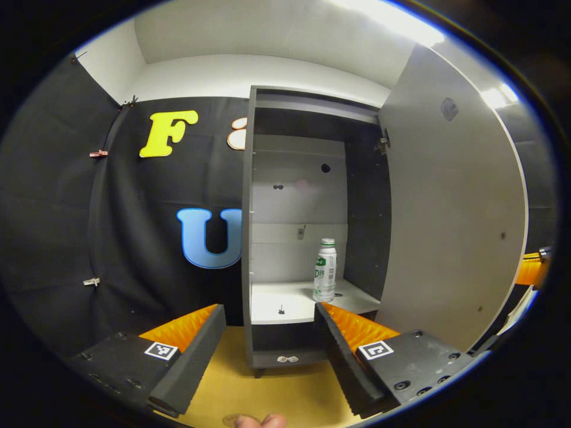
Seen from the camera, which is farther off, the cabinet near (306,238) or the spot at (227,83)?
The spot at (227,83) is the more distant one.
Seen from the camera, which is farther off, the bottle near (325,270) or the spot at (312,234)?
The spot at (312,234) is the more distant one.
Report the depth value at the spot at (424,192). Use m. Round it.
I'd say 0.32 m.
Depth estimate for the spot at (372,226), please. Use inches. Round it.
Close to 21 in.
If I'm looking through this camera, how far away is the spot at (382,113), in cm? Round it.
43 cm or so.
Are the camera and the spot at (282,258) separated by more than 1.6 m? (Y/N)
N.
